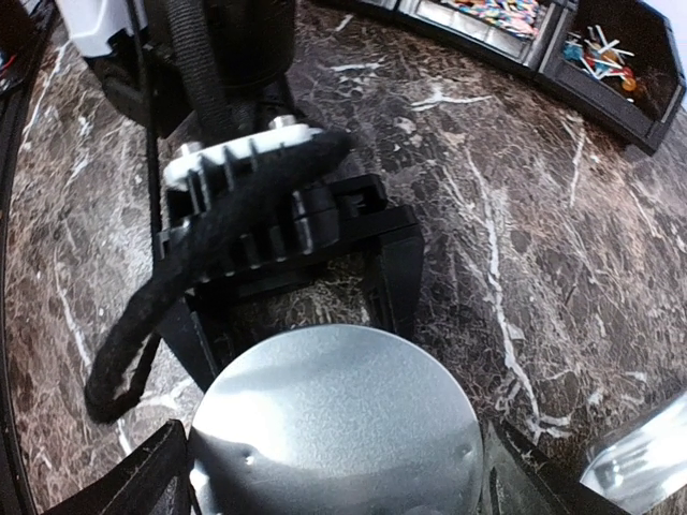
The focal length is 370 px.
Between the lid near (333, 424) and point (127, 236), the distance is 19.6 centimeters.
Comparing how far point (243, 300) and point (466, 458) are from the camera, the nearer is point (466, 458).
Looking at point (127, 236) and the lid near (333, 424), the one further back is point (127, 236).
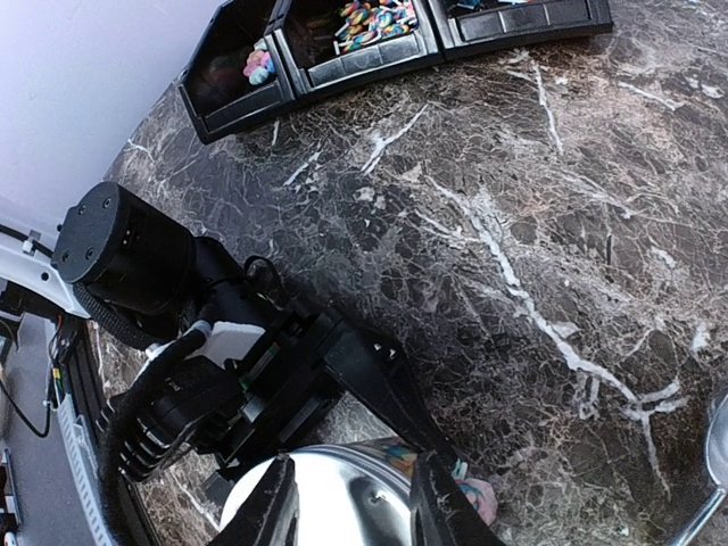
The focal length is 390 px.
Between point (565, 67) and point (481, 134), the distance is 8.5 centimeters.
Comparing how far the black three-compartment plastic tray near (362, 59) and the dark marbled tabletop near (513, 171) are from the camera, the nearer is the dark marbled tabletop.
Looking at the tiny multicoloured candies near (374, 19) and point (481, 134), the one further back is the tiny multicoloured candies near (374, 19).
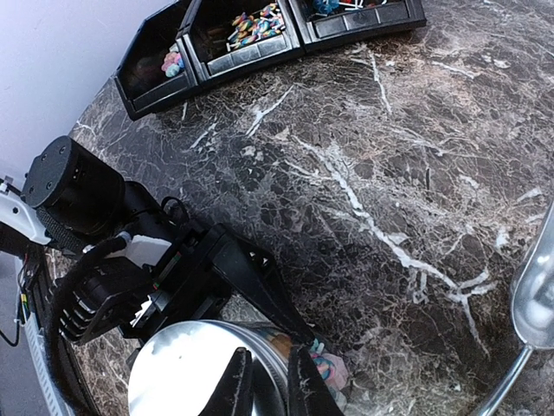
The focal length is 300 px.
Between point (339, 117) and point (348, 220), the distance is 9.4 centimeters.
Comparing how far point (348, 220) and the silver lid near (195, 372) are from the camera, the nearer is the silver lid near (195, 372).
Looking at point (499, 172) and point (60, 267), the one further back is point (60, 267).
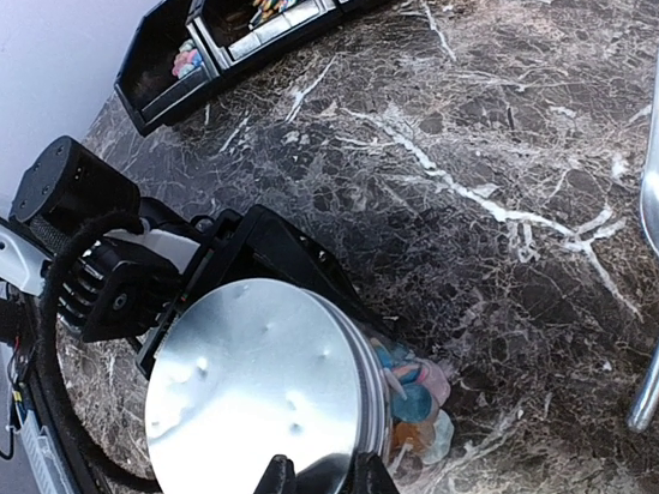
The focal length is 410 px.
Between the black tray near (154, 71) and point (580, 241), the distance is 46.2 centimeters.
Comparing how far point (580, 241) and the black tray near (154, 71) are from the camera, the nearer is point (580, 241).
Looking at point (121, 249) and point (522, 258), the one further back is point (522, 258).
